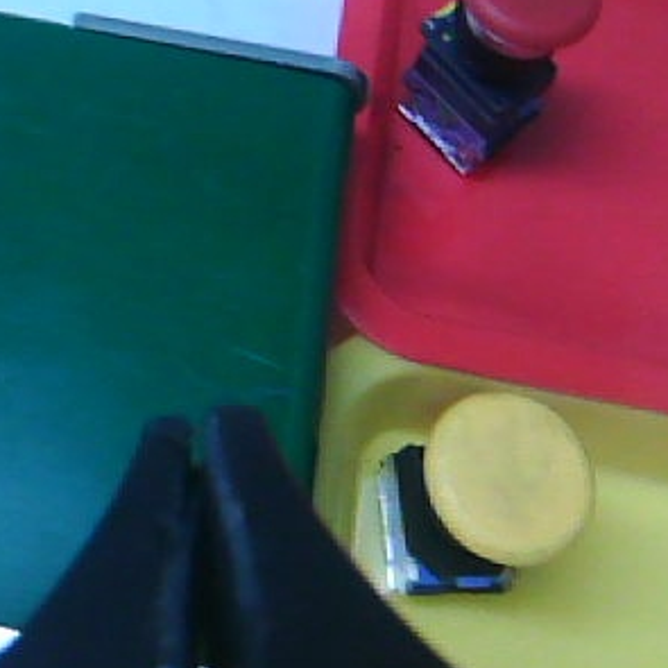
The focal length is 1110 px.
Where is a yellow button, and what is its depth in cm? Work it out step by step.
Location: (508, 467)
Edges: (445, 520), (571, 432)
Size in pixels = sqrt((571 - 445)^2 + (520 - 432)^2) = 154 px
Physical size ≈ 3.5 cm
Distance = focal length * physical size / size in pixels = 1110 * 3.5 / 154 = 25.2 cm
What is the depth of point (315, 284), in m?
0.273
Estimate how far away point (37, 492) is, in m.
0.247
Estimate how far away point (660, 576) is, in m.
0.312
